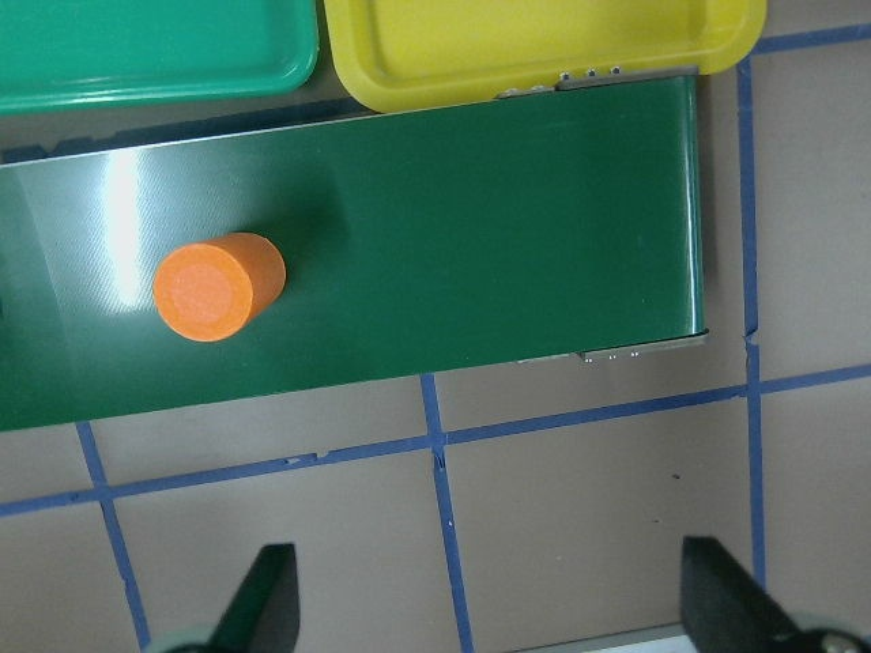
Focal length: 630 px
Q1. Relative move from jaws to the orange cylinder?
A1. 113 mm to the left, 64 mm up, 131 mm forward

